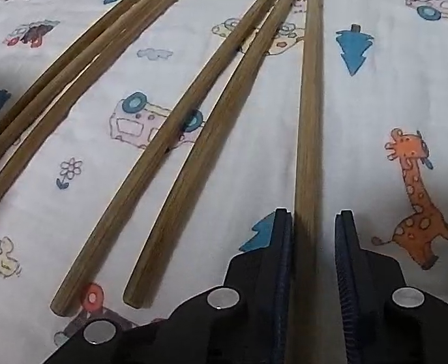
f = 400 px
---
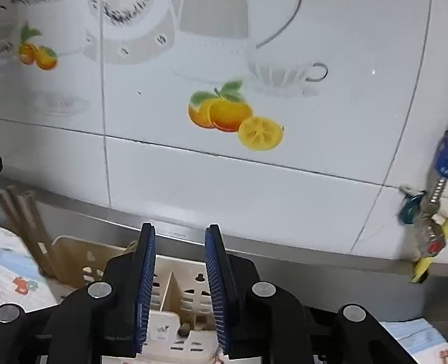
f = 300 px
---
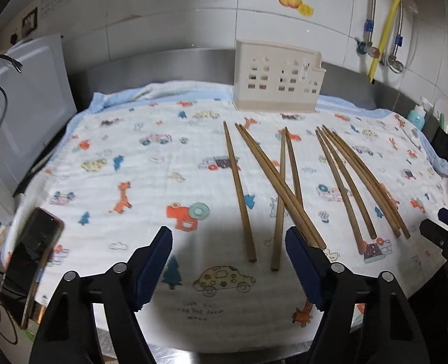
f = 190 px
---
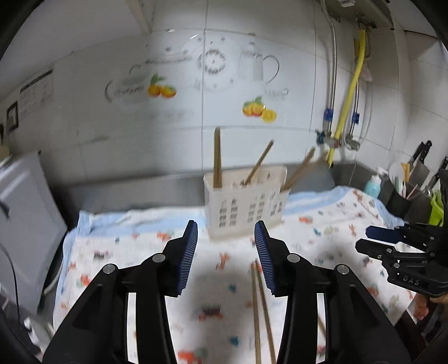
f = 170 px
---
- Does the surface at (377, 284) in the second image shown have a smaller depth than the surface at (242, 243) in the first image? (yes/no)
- No
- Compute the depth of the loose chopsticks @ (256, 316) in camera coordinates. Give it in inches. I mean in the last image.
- Approximately 8.7 in
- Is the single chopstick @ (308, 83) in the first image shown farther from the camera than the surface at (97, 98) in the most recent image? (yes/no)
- No
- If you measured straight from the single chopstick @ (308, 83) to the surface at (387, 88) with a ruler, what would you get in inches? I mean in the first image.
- Approximately 1.3 in
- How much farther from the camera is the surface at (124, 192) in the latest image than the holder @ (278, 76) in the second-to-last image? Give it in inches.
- 2.8 in
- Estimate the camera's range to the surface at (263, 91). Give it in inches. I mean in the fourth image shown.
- Approximately 15.4 in
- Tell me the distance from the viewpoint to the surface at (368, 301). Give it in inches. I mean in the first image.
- Approximately 3.1 in
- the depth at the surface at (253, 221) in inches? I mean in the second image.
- Approximately 14.6 in
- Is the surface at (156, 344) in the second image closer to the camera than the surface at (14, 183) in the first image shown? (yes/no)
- No
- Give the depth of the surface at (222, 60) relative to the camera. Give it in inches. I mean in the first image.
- Approximately 7.2 in
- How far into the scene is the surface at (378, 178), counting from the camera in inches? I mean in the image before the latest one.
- Approximately 9.4 in
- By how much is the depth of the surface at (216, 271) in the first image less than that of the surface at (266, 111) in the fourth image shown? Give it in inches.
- 11.4 in
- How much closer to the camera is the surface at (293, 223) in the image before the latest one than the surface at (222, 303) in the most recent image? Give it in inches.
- 2.2 in
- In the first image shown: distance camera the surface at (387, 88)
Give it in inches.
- Approximately 6.1 in
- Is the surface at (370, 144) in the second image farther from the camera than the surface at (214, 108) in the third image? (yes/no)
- No
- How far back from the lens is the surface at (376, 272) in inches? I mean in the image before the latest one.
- Approximately 5.4 in
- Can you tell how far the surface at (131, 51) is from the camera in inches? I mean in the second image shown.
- Approximately 10.9 in
